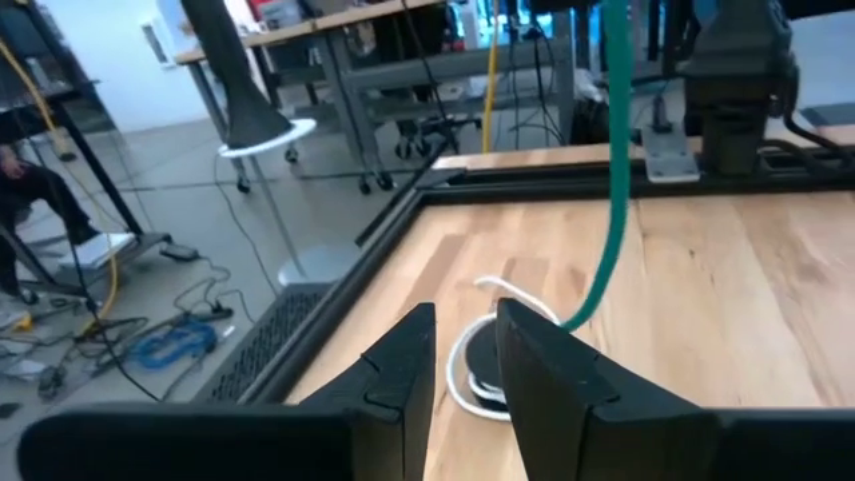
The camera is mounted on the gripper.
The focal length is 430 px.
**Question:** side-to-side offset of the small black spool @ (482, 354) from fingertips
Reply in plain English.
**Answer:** In the left-right direction, the small black spool @ (482, 354) is displaced from the claw by 2.5 centimeters to the right.

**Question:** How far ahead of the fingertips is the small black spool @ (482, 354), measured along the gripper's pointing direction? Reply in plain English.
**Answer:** Along the gripper's pointing direction, the small black spool @ (482, 354) lies ahead of the fingertips by 15.9 centimeters.

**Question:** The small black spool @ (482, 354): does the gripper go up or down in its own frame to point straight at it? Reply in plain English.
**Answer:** In the tool frame, the vertical direction toward the small black spool @ (482, 354) is down.

